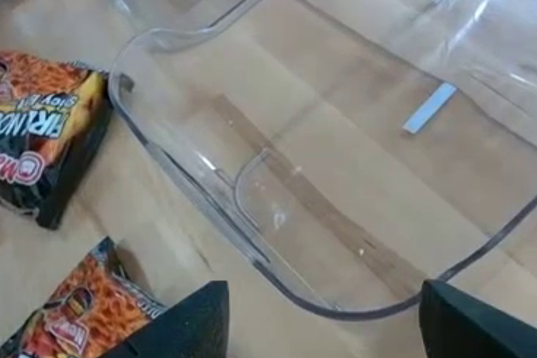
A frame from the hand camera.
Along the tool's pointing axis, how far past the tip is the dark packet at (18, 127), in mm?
231mm
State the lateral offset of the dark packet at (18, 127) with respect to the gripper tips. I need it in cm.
19.5cm to the left
